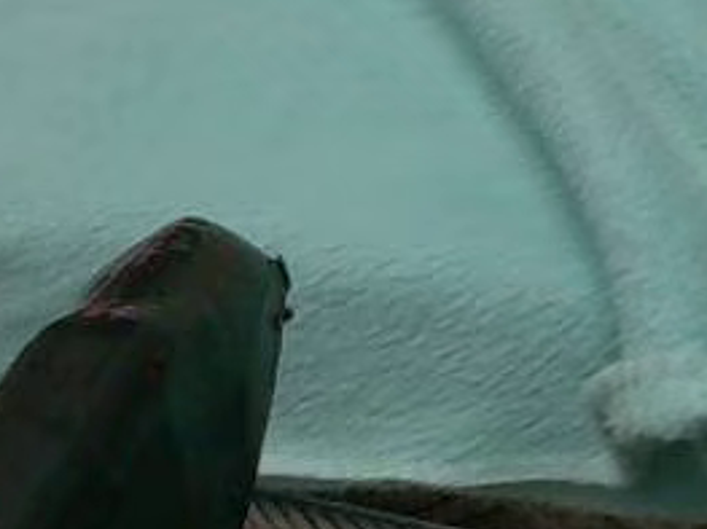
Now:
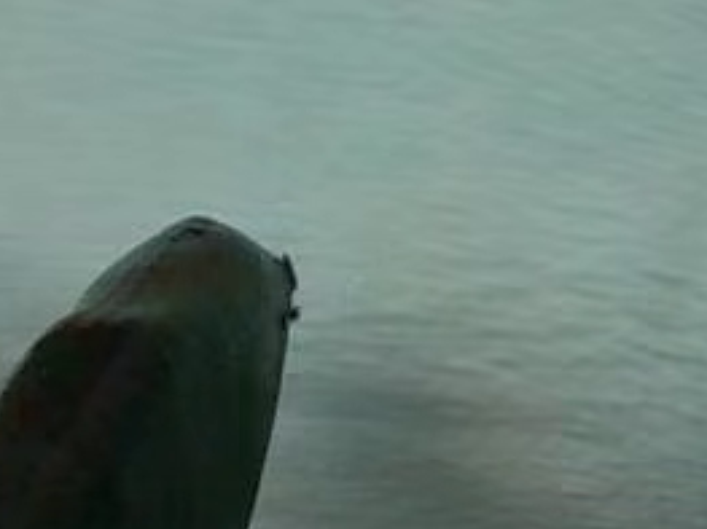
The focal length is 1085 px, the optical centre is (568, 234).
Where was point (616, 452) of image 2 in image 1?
hidden
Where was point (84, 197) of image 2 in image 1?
[10, 175]
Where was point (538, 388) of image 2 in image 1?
hidden
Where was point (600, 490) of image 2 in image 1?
hidden
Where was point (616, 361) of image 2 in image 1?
hidden
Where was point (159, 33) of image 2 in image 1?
[70, 98]
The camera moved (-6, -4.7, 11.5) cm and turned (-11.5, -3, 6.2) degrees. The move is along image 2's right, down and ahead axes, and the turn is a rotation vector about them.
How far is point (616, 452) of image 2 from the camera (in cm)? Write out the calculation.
Same point in image 1: hidden, so can't triangulate
Estimated depth ≈ 11.5 cm
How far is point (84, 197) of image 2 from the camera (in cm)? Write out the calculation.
Same point in image 1: (10, 175)
Lens distortion: small
Corrected for the turn = (10, 175) rotated by (11.5, 3, -6.2) degrees = (52, 15)
Disparity in y = 15 - 197 = -182 px
Pixels from centre = 15 - 234 = -219 px
Depth = (focal length × move down - pixels from centre × move ahead) / disparity = (1085 × (-4.7) - (-219) × 11.5) / (-182) = (-5099.5 - (-2518.5)) / (-182) = -2581 / (-182) = 14.2 cm
